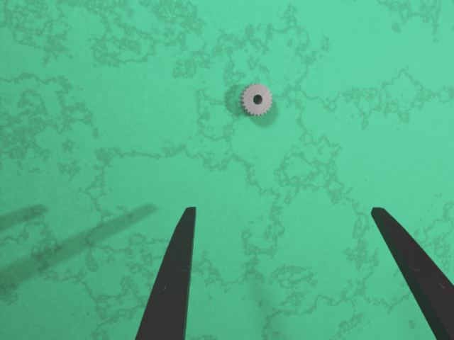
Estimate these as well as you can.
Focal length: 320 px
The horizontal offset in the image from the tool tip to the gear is 0.5cm left.
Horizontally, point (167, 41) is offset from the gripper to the left.
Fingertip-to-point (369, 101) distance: 14.1cm.
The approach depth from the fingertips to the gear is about 8.4cm.
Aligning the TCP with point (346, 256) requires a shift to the right.
